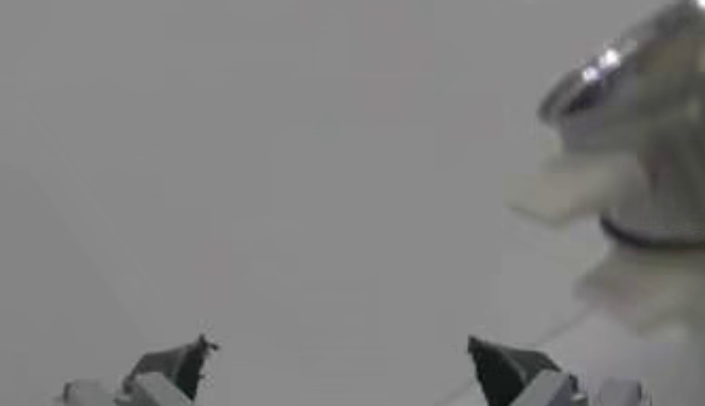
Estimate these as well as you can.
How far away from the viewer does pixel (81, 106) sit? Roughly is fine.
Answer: 605 millimeters
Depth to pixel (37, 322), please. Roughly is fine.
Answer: 625 millimeters
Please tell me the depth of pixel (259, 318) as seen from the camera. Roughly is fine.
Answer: 643 millimeters
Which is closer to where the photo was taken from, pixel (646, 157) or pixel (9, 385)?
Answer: pixel (646, 157)
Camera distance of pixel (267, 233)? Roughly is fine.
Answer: 635 millimeters
